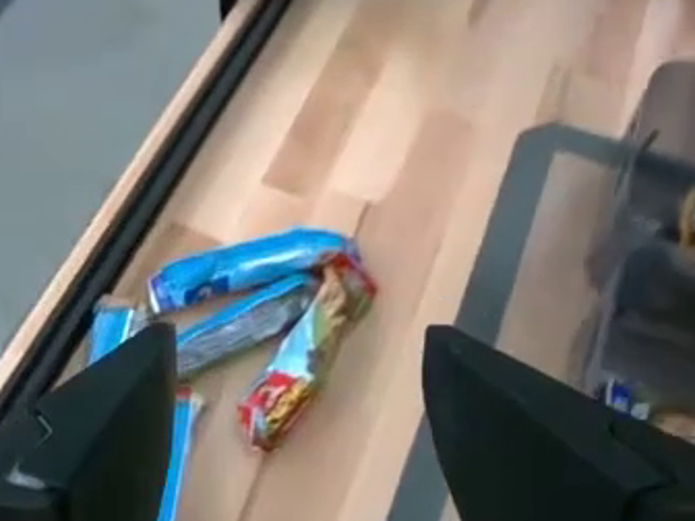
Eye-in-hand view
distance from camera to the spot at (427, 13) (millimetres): 563
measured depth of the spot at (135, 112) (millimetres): 1552
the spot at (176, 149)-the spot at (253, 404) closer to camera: spot at (253, 404)
